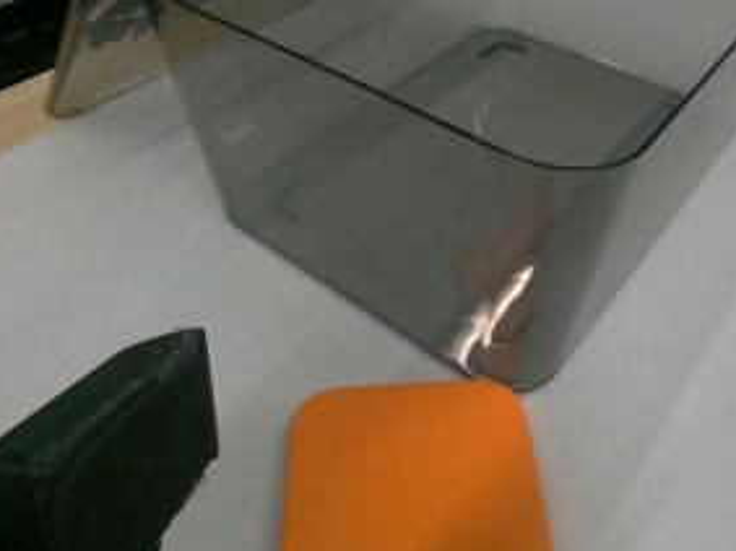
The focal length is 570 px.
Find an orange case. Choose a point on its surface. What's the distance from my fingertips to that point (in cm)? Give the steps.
Where the fingertips would meet: pixel (487, 349), depth: about 11.4 cm
Orange case: pixel (414, 508), depth: about 16.3 cm
Ahead = object depth - fingertip depth = 16.3 - 11.4 = 4.9 cm
Right of the fingertips: about -1.7 cm
Down from the fingertips: about 4.9 cm
Straight-line distance = sqrt(ahead^2 + right^2 + down^2) = sqrt(4.9^2 + (-1.7)^2 + 4.9^2) = 7.1 cm
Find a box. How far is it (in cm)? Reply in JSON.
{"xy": [461, 167], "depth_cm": 13.3}
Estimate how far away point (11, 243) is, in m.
0.24
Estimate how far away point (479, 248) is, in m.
0.15
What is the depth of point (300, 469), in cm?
16.9
